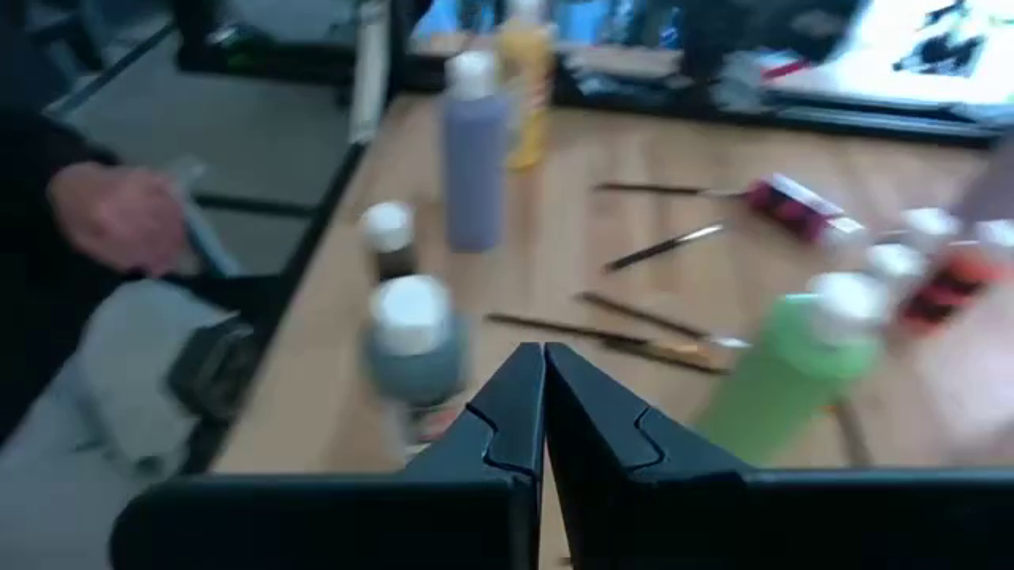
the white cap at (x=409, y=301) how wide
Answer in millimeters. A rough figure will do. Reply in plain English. roughly 32 mm
